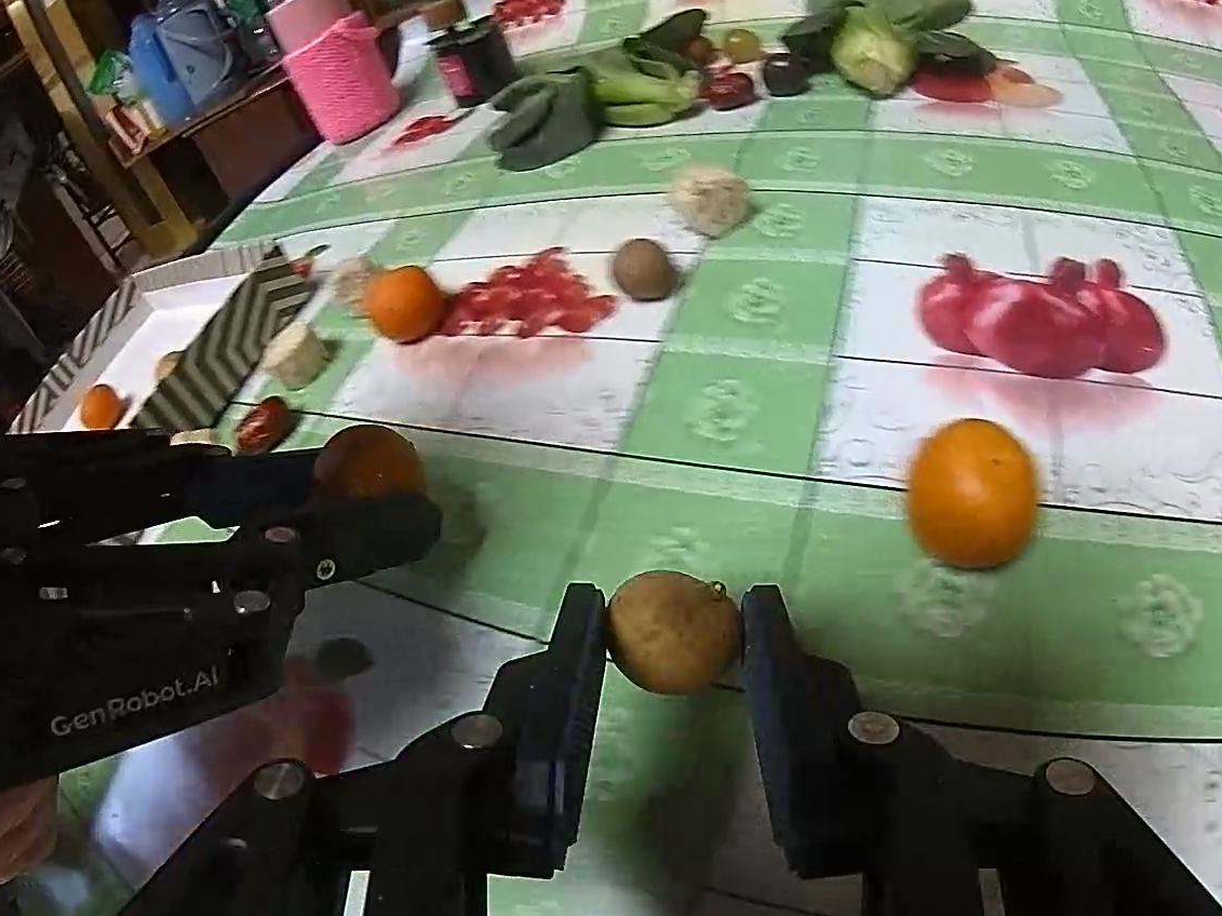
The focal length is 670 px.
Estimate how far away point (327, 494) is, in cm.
15.5
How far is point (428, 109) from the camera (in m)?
0.482
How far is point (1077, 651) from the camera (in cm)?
12.6
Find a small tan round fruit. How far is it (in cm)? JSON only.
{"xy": [674, 631], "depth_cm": 11.0}
